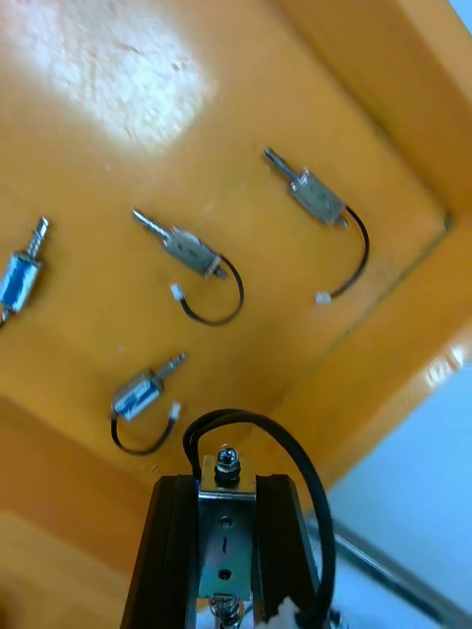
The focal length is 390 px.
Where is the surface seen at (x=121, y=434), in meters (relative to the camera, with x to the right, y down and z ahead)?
(-0.069, 0.086, 0.254)

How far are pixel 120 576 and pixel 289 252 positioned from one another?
0.202 metres

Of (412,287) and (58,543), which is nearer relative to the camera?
(58,543)

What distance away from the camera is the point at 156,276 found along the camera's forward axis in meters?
0.228

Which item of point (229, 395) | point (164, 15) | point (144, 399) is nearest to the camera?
point (164, 15)

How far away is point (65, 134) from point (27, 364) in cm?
13.5

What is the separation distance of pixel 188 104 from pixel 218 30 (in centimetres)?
3.9

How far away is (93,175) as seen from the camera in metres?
0.208

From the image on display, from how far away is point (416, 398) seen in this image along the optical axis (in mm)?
193

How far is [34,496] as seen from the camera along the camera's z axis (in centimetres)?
20.2

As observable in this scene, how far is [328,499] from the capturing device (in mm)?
291

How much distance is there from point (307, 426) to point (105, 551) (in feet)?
0.427

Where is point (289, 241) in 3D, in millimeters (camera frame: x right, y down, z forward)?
(38, -38, 232)

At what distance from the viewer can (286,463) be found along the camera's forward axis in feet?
0.725

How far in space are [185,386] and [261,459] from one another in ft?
0.216

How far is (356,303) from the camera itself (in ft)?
0.814

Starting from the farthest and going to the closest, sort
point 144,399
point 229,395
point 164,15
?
point 229,395 → point 144,399 → point 164,15

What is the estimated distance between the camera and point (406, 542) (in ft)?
1.028

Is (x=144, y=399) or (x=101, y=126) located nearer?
(x=101, y=126)

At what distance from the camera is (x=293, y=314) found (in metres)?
0.245

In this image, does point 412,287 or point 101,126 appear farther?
point 412,287

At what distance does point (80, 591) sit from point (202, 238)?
20.2 centimetres

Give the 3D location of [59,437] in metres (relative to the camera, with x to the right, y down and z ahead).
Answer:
(-0.107, 0.085, 0.245)
